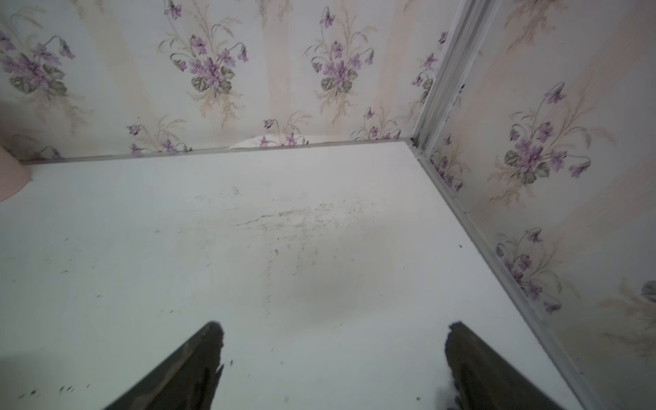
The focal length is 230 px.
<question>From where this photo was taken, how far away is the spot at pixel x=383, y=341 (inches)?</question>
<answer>10.3 inches</answer>
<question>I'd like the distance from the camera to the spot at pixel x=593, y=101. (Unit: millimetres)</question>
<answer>271 millimetres</answer>
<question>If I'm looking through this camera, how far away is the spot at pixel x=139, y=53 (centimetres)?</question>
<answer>34.8 centimetres</answer>
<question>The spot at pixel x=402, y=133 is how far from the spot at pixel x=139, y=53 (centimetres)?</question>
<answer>52.4 centimetres</answer>
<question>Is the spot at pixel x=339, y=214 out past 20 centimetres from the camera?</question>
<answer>yes</answer>
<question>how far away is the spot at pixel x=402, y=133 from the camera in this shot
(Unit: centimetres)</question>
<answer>57.3 centimetres</answer>
